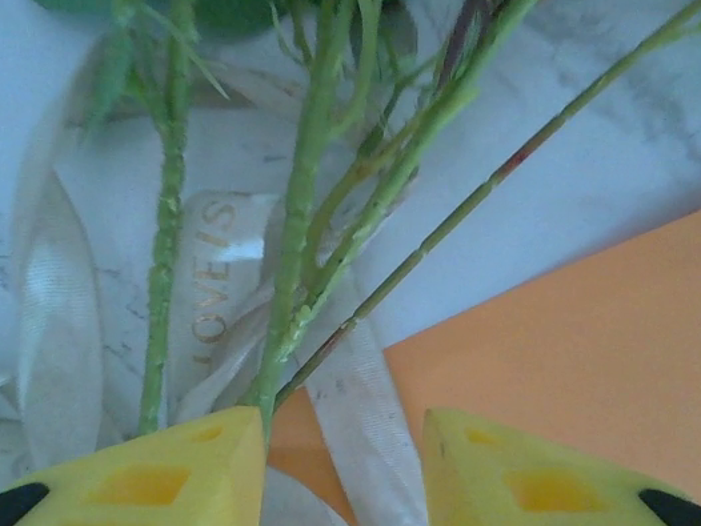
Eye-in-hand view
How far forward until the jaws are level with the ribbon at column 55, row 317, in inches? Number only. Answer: 1.9
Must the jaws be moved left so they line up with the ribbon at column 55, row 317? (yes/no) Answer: Yes.
